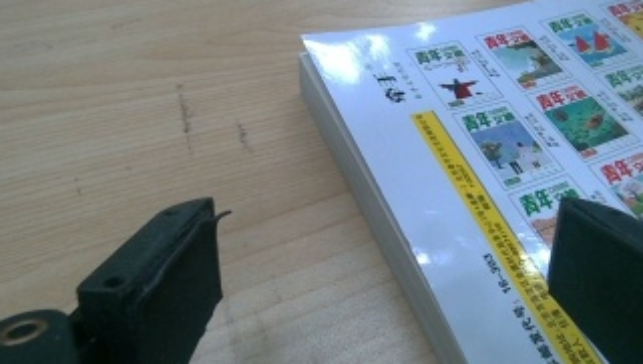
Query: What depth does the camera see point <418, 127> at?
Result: 15.1 cm.
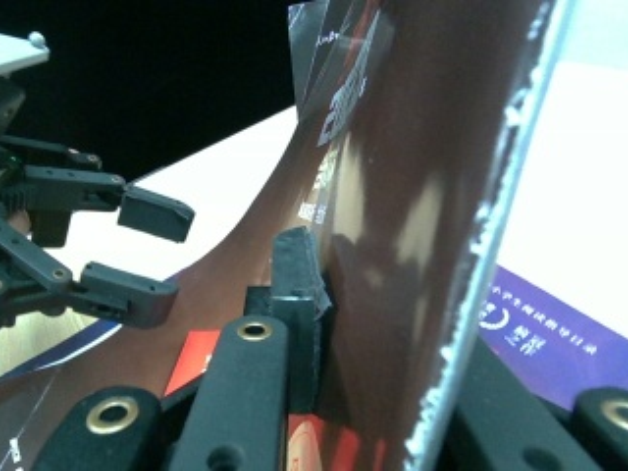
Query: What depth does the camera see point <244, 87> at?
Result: 144.1 cm.
